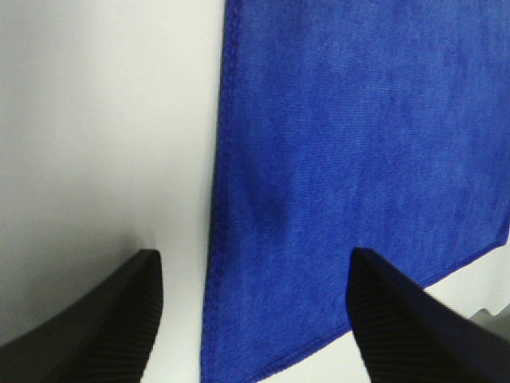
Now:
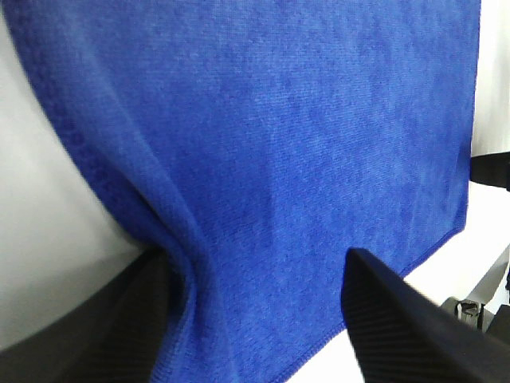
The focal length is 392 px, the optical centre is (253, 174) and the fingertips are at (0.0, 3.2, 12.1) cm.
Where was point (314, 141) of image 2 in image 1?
[401, 131]
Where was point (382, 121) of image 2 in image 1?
[452, 127]
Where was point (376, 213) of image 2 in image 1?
[437, 207]
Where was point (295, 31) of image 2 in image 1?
[402, 37]
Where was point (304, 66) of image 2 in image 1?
[404, 66]
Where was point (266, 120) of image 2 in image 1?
[371, 105]
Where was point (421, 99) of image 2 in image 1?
[485, 114]
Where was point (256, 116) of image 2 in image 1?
[366, 100]
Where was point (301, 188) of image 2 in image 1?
[386, 168]
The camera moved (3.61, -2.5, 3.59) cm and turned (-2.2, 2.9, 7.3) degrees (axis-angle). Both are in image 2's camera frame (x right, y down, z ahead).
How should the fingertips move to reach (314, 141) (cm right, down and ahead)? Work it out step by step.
Match in image 1: (401, 131)
Lens distortion: small
Without the rotation = (401, 131) rotated by (2.2, -2.9, -7.3) degrees = (372, 100)
Disparity in x = 372 - 314 = 58 px
Pixels from centre = 372 - 253 = 119 px
Depth = (focal length * move right - pixels from centre * move ahead) / disparity = (392 * 3.61 - 119 * 3.59) / 58 = (1415.12 - 427.21) / 58 = 987.91 / 58 = 17.0 cm
Right of the camera = (x - centre x) * depth / focal length = (314 - 253) * 17.0 / 392 = 2.6 cm
Down from the camera = (y - centre y) * depth / focal length = (141 - 174) * 17.0 / 392 = -1.4 cm
Offset = (right, down, depth) - fingertips = (2.6, -1.4, 17.0) - (0.0, 3.2, 12.1) = (2.6, -4.6, 4.9) cm
Would the fingertips close on that exact spot? no
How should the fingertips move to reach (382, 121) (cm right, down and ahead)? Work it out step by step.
Match in image 1: (452, 127)
Lens distortion: small
Without the rotation = (452, 127) rotated by (2.2, -2.9, -7.3) degrees = (421, 90)
Disparity in x = 421 - 382 = 39 px
Pixels from centre = 421 - 253 = 168 px
Depth = (focal length * move right - pixels from centre * move ahead) / disparity = (392 * 3.61 - 168 * 3.59) / 39 = (1415.12 - 603.12) / 39 = 812 / 39 = 20.8 cm
Right of the camera = (x - centre x) * depth / focal length = (382 - 253) * 20.8 / 392 = 6.8 cm
Down from the camera = (y - centre y) * depth / focal length = (121 - 174) * 20.8 / 392 = -2.8 cm
Offset = (right, down, depth) - fingertips = (6.8, -2.8, 20.8) - (0.0, 3.2, 12.1) = (6.8, -6.0, 8.7) cm
Would the fingertips close on that exact spot? no
